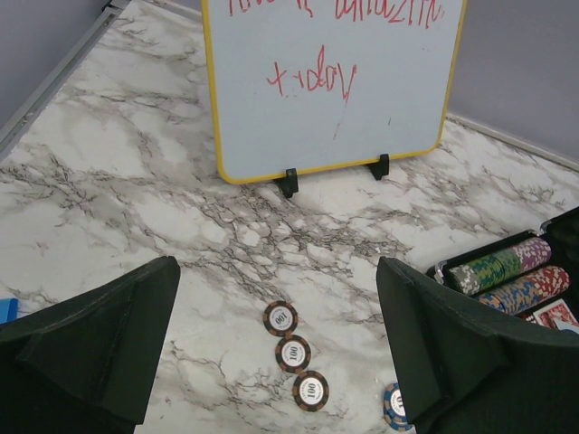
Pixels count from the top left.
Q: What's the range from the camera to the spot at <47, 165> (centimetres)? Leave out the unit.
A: 40.6
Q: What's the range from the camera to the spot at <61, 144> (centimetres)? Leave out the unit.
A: 42.2
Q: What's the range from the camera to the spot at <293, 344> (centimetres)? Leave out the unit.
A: 39.1
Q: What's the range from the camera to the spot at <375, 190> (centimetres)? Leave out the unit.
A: 52.3
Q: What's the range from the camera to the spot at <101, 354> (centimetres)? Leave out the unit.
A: 8.9
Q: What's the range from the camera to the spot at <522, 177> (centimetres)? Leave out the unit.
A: 62.9
